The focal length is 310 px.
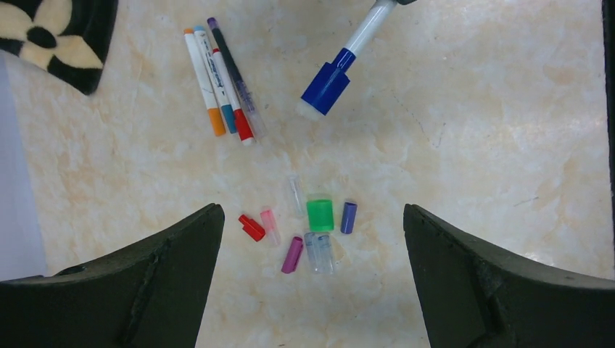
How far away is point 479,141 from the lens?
27.5cm

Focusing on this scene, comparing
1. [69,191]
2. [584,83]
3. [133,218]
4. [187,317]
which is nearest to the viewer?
[187,317]

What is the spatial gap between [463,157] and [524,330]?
0.238m

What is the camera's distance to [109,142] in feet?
1.342

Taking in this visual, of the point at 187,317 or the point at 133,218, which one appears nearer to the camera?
the point at 187,317

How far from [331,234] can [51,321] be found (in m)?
0.285

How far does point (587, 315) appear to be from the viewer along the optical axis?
5.1cm

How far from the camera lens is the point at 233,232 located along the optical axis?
36.5 cm

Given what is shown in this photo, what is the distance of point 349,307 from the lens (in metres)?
0.332

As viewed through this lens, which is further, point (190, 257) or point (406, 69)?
point (406, 69)

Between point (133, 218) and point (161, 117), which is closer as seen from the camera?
point (161, 117)

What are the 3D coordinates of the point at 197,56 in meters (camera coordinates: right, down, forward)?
(-0.126, -0.129, 0.343)

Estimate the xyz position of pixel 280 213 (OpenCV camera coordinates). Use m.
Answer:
(-0.035, 0.043, 0.344)

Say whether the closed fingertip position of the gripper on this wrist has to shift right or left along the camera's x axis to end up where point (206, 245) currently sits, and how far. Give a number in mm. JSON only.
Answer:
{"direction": "left", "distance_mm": 43}

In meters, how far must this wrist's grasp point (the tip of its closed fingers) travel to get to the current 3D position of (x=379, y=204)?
0.173

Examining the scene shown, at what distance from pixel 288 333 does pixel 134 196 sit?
26.1 cm

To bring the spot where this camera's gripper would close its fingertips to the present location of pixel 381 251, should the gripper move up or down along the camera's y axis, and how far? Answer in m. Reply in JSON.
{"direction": "down", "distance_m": 0.059}

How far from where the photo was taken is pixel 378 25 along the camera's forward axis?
153 mm

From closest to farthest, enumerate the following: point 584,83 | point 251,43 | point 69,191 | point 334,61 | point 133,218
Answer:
point 334,61, point 584,83, point 251,43, point 133,218, point 69,191

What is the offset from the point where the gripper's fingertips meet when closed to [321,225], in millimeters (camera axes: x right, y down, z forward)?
(9, 32, 166)

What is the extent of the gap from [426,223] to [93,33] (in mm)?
454

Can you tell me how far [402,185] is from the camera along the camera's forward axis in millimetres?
300

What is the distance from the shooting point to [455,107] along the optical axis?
0.278m

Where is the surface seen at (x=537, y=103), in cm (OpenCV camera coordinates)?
(18.7, -5.9, 25.8)

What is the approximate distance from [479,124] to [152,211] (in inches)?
15.16

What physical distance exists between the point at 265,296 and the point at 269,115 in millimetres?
207

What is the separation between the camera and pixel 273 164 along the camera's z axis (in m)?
0.340
